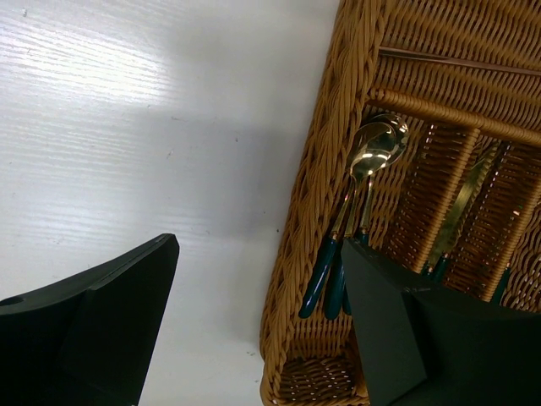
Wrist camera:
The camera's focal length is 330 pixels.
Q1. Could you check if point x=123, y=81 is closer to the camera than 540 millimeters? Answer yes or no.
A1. Yes.

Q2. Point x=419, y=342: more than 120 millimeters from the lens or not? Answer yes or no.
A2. No.

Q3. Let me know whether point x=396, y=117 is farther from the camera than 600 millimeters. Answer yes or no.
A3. No.

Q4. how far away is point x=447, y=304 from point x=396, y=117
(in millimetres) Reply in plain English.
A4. Taking depth into account, point x=396, y=117 and point x=447, y=304 are 204 millimeters apart.

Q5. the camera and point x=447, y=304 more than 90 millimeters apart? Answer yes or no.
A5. No.

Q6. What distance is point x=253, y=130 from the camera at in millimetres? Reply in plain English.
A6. Seen from the camera, point x=253, y=130 lies at a depth of 251 millimeters.

